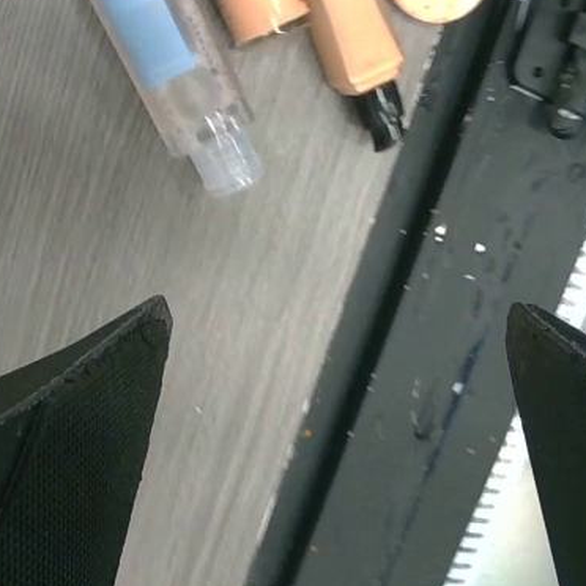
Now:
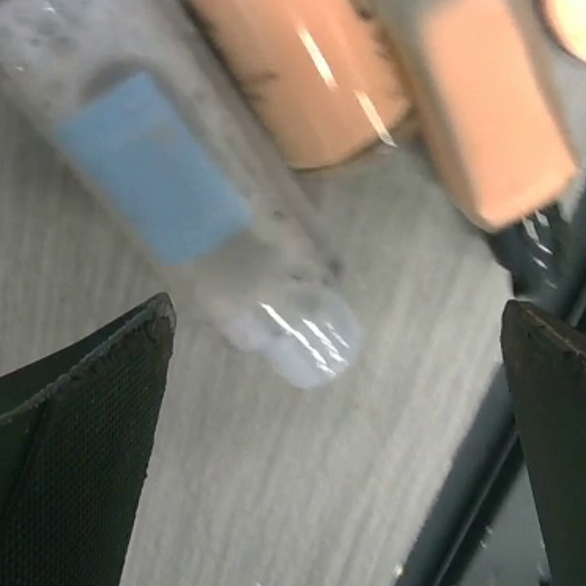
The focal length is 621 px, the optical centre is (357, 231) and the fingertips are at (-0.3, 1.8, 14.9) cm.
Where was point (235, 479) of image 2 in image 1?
[187, 302]
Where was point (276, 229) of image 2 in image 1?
[213, 79]
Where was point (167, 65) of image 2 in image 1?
out of view
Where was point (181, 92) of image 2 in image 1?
out of view
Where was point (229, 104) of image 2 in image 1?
[199, 2]
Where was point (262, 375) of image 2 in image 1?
[211, 212]
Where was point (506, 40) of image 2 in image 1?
out of view
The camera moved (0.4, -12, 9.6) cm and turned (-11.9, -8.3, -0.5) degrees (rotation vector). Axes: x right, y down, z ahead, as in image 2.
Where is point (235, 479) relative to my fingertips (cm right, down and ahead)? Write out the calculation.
Same point in image 1: (187, 302)
Lens distortion: small
With the camera's turn undone = (187, 302) rotated by (11.9, 8.3, 0.5) degrees = (281, 171)
Shift in y = 171 - 479 = -308 px
Pixels from centre = 171 - 231 = -60 px
Depth = (focal length * move down - pixels from centre * move ahead) / shift = (621 * (-12) - (-60) * 9.6) / (-308) = (-7452 - (-576)) / (-308) = -6876 / (-308) = 22.3 cm
Right of the camera = (x - centre x) * depth / focal length = (235 - 357) * 22.3 / 621 = -4.4 cm
Down from the camera = (y - centre y) * depth / focal length = (479 - 231) * 22.3 / 621 = 8.9 cm
Offset = (right, down, depth) - fingertips = (-4.4, 8.9, 22.3) - (-0.3, 1.8, 14.9) = (-4.1, 7.1, 7.4) cm
Between the fingers? no
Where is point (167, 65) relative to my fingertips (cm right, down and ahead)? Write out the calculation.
Same point in image 1: out of view, so can't triangulate
Depth ≈ 13.0 cm
Right of the camera = (x - centre x) * depth / focal length = (167 - 357) * 13.0 / 621 = -4.0 cm
Down from the camera = (y - centre y) * depth / focal length = (65 - 231) * 13.0 / 621 = -3.5 cm
Offset = (right, down, depth) - fingertips = (-4.0, -3.5, 13.0) - (-0.3, 1.8, 14.9) = (-3.7, -5.3, -1.9) cm
Between the fingers? no
